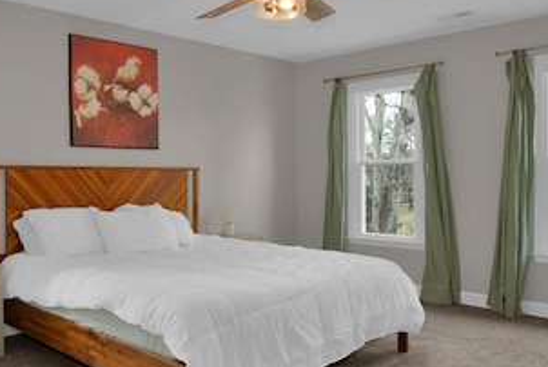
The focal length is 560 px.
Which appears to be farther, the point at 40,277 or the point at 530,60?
the point at 530,60

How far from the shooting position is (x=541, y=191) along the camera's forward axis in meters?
5.35

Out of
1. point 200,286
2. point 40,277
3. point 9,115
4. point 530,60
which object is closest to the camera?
point 200,286

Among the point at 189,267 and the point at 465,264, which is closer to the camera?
the point at 189,267

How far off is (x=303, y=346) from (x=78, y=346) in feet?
4.18

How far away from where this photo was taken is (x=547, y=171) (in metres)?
5.32

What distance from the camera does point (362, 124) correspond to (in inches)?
253

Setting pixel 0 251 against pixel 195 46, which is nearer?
pixel 0 251

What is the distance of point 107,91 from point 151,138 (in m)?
0.63

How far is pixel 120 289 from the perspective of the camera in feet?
9.36

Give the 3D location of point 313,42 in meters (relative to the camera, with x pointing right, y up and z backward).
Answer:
(0.36, 1.42, -5.86)

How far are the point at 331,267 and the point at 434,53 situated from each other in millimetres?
3054

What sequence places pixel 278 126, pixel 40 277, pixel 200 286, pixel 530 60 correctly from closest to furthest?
pixel 200 286 < pixel 40 277 < pixel 530 60 < pixel 278 126

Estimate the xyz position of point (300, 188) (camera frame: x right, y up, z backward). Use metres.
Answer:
(0.27, -0.06, -6.89)

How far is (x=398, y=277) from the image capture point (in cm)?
393

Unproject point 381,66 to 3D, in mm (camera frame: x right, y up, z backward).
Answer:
(1067, 1208, -6134)

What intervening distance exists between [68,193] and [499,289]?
3.82 m

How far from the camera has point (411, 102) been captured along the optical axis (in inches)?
240

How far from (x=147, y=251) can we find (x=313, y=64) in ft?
11.2

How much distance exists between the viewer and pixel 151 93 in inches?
203

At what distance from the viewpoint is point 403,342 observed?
4.07m

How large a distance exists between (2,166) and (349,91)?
12.5ft

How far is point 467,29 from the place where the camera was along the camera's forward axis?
5602mm
